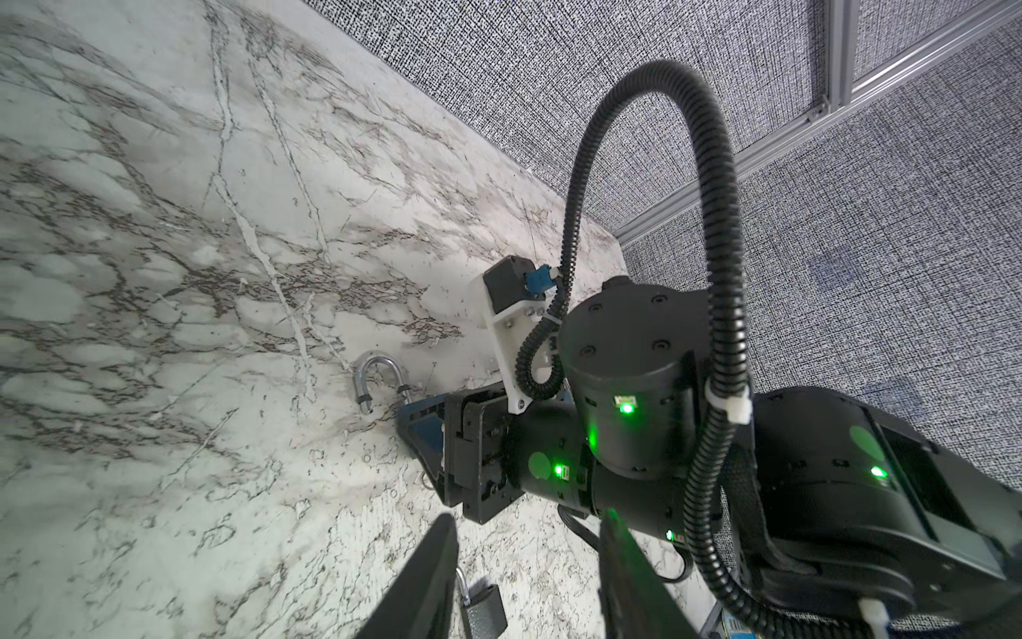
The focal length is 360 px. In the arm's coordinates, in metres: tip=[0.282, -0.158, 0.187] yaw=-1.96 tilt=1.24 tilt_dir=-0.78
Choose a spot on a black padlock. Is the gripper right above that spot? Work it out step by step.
Black padlock: pixel (486, 608)
Where the gripper would land: (523, 534)
Error right in the image ≈ 0.147 m (measured parallel to the ground, though from here the point appears left of the landing spot)
Error up in the image ≈ -0.021 m
Image right, in the arm's axes = (cos(yaw), sin(yaw)) = (cos(-1.96), sin(-1.96)) = (-0.379, -0.925)
Image up, in the arm's axes = (-sin(yaw), cos(yaw)) = (0.925, -0.379)
Move = error right * image right + error up * image up = 0.147 * (-0.379, -0.925) + (-0.021) * (0.925, -0.379) = (-0.075, -0.128) m
New position = tip + move = (0.282, -0.158) + (-0.075, -0.128) = (0.207, -0.286) m
Length of the move = sqrt((-0.075)^2 + (-0.128)^2) = 0.148 m
Lined up (within 0.02 m)? 0.148 >= 0.02, so no
